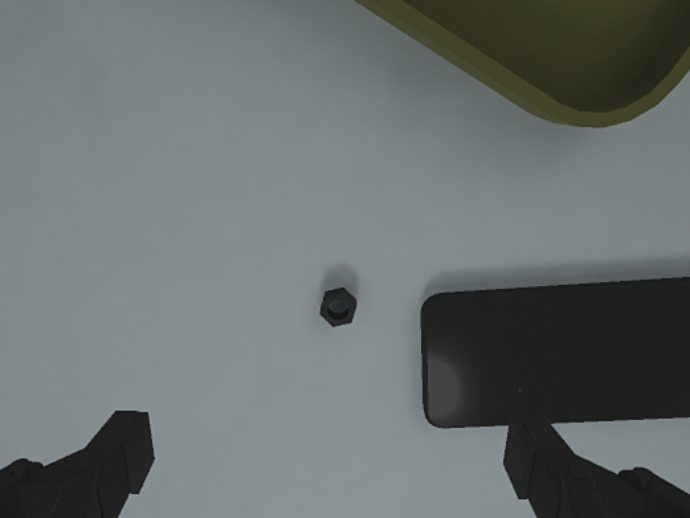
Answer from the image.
how far away is the phone @ <583, 351> from the camera in this shot
I need it in millimetres. Reply in plain English. Answer: Roughly 261 mm from the viewpoint.
how far away is the nut @ <338, 317> from the camera in this shot
I need it in millimetres. Reply in plain English. Answer: Roughly 260 mm from the viewpoint.
how far away is the spot at pixel <239, 308> from the camera in this shot
I need it in millimetres. Reply in plain English. Answer: Roughly 264 mm from the viewpoint.
how far away is the spot at pixel <523, 331> from the camera in this shot
I need it in millimetres. Reply in plain English. Answer: Roughly 258 mm from the viewpoint.
how far away is the spot at pixel <102, 81> from the camera in this shot
I need it in millimetres. Reply in plain English. Answer: Roughly 232 mm from the viewpoint.
how far away is the spot at pixel <399, 90> from the camera in this shot
I need it in millimetres. Reply in plain English. Answer: Roughly 234 mm from the viewpoint.
